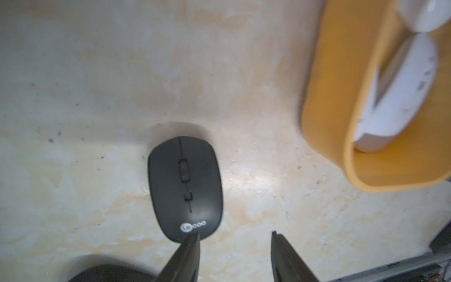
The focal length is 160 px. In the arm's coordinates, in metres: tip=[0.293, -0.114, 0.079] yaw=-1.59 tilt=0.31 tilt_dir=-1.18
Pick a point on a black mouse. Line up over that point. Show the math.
Black mouse: pixel (185, 185)
Where the gripper would land: (216, 193)
Gap right in the picture ≈ -0.023 m
Gap up in the picture ≈ 0.012 m
Picture right, in the arm's axes = (cos(yaw), sin(yaw)) = (cos(-1.59), sin(-1.59)) = (-0.019, -1.000)
Picture up, in the arm's axes = (-sin(yaw), cos(yaw)) = (1.000, -0.019)
Move = gap right * picture right + gap up * picture up = -0.023 * (-0.019, -1.000) + 0.012 * (1.000, -0.019) = (0.012, 0.023) m
Target = tip + move = (0.293, -0.114) + (0.012, 0.023) = (0.305, -0.091) m
Distance to move = sqrt(0.012^2 + 0.023^2) = 0.026 m
Already lined up (within 0.02 m)? 0.026 >= 0.02, so no
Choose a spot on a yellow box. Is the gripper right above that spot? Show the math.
Yellow box: pixel (364, 32)
Where the gripper would land: (216, 193)
Gap right in the picture ≈ 0.081 m
Gap up in the picture ≈ 0.107 m
Picture right, in the arm's axes = (cos(yaw), sin(yaw)) = (cos(-1.59), sin(-1.59)) = (-0.019, -1.000)
Picture up, in the arm's axes = (-sin(yaw), cos(yaw)) = (1.000, -0.019)
Move = gap right * picture right + gap up * picture up = 0.081 * (-0.019, -1.000) + 0.107 * (1.000, -0.019) = (0.105, -0.083) m
Target = tip + move = (0.293, -0.114) + (0.105, -0.083) = (0.398, -0.197) m
Distance to move = sqrt(0.105^2 + (-0.083)^2) = 0.134 m
Lined up (within 0.02 m)? 0.134 >= 0.02, so no
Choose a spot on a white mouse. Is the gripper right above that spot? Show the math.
White mouse: pixel (407, 76)
Where the gripper would land: (216, 193)
Gap right in the picture ≈ 0.175 m
Gap up in the picture ≈ 0.087 m
Picture right, in the arm's axes = (cos(yaw), sin(yaw)) = (cos(-1.59), sin(-1.59)) = (-0.019, -1.000)
Picture up, in the arm's axes = (-sin(yaw), cos(yaw)) = (1.000, -0.019)
Move = gap right * picture right + gap up * picture up = 0.175 * (-0.019, -1.000) + 0.087 * (1.000, -0.019) = (0.084, -0.177) m
Target = tip + move = (0.293, -0.114) + (0.084, -0.177) = (0.377, -0.291) m
Distance to move = sqrt(0.084^2 + (-0.177)^2) = 0.196 m
Lined up (within 0.02 m)? 0.196 >= 0.02, so no
